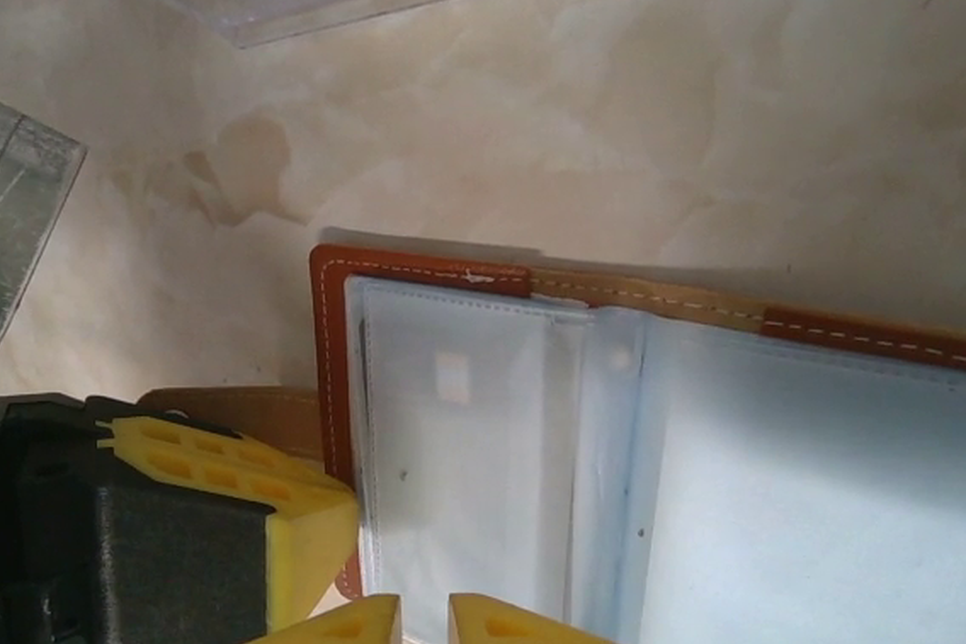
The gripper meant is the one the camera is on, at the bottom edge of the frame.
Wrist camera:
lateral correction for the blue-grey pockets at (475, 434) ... right 11 millimetres
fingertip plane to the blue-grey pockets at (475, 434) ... 56 millimetres
